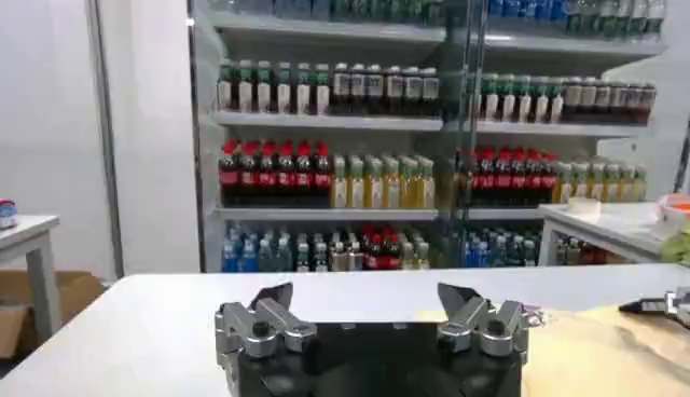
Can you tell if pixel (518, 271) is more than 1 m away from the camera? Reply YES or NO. NO
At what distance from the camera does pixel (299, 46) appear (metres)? 1.51 m
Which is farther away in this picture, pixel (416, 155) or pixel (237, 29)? pixel (416, 155)
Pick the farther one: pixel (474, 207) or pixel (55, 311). pixel (474, 207)
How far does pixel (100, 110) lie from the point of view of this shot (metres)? 1.80 m
